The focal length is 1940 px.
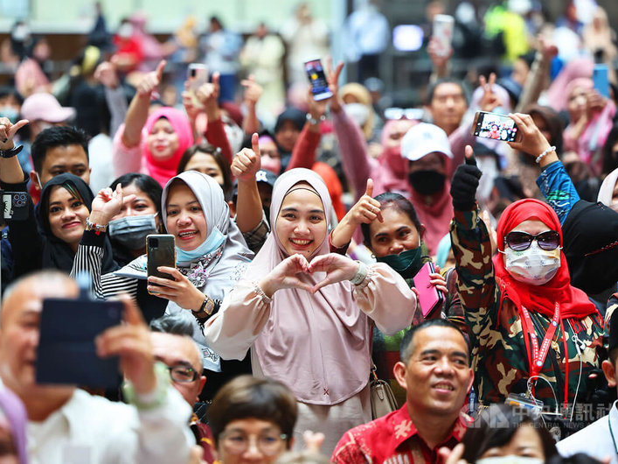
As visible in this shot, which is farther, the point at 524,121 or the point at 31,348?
the point at 524,121

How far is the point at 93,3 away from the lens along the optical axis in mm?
31341

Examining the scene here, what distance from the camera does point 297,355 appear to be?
8.08 m

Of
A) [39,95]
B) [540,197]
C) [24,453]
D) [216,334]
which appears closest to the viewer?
[24,453]

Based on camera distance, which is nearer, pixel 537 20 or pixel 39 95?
pixel 39 95

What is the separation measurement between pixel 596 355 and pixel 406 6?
22.6m

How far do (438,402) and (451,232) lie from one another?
1.01 m

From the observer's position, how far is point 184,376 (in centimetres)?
723

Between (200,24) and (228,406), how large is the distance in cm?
2482

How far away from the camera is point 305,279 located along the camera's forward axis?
823 cm

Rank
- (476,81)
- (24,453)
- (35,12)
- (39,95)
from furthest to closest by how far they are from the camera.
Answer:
(35,12) > (476,81) > (39,95) > (24,453)

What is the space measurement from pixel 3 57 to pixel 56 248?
16.0 metres

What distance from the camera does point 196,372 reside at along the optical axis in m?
7.29

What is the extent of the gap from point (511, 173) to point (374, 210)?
516 cm

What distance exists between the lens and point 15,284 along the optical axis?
5.75 m

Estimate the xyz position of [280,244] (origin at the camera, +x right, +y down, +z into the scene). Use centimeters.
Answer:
(-13, 6, 850)

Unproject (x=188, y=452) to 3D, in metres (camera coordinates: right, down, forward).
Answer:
(-0.34, 0.62, 5.46)

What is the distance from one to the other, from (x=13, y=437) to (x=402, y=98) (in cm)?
1771

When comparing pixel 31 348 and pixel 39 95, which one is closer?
pixel 31 348

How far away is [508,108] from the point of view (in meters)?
15.2

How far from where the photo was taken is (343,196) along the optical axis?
572 inches

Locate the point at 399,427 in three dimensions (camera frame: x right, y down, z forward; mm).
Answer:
(342, 734, 7301)

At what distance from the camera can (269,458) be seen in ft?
20.3
